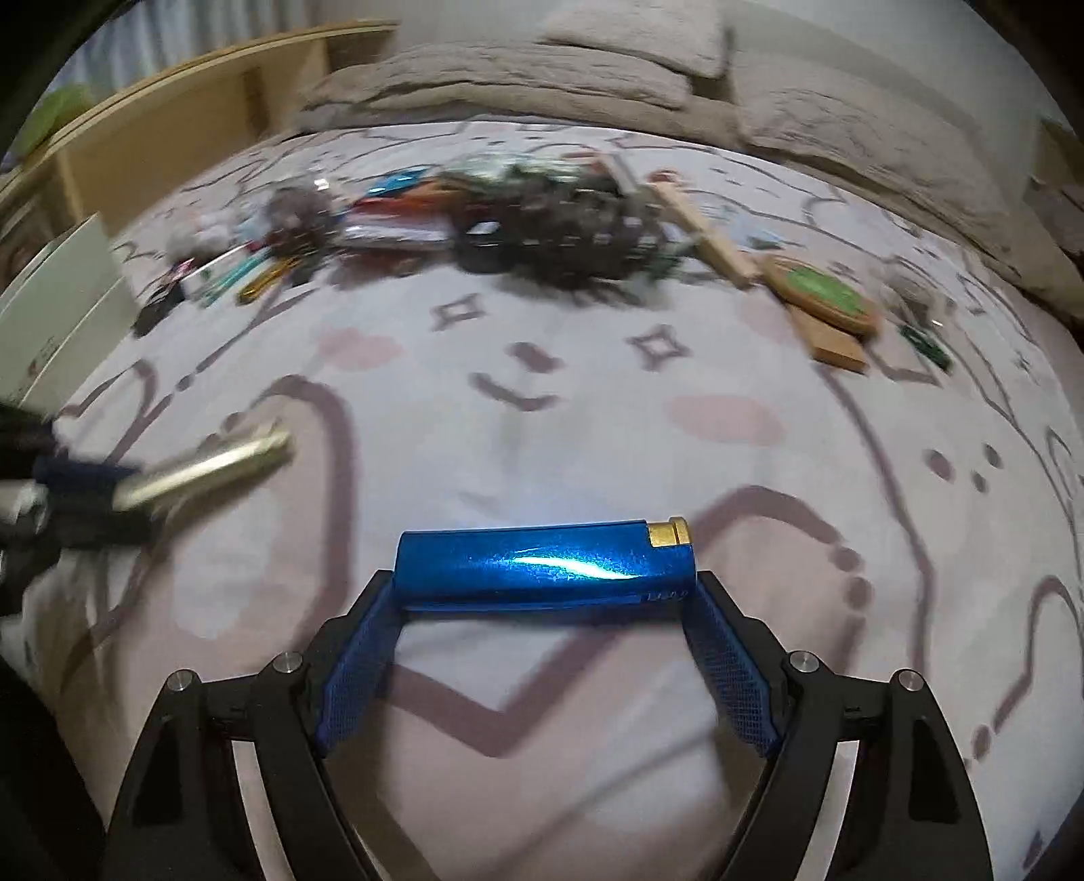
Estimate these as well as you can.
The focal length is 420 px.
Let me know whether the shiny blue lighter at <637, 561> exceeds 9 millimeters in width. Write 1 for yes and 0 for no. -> 1
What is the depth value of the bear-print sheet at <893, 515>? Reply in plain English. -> 125 millimeters or so.
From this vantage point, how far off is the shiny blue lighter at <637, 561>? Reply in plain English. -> Looks like 105 millimeters.
